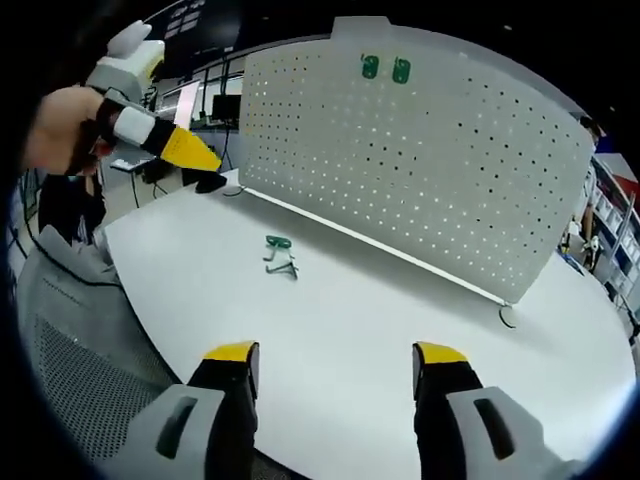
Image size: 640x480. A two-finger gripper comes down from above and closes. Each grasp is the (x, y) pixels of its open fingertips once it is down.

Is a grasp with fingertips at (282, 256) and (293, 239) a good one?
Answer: Yes

